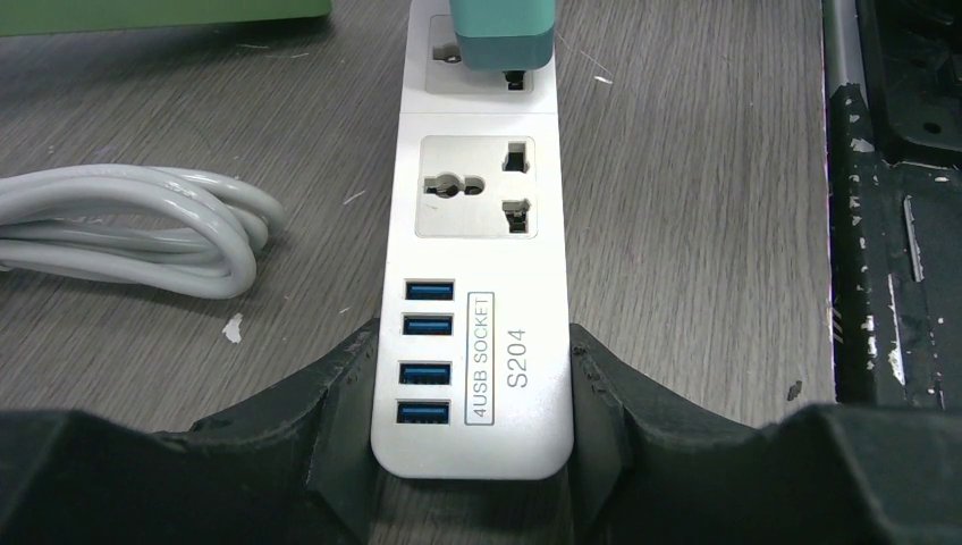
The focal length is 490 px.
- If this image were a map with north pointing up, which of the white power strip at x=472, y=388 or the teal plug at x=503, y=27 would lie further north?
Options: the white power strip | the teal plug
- the teal plug
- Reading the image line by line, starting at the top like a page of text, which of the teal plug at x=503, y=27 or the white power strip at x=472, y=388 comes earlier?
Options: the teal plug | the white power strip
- the teal plug
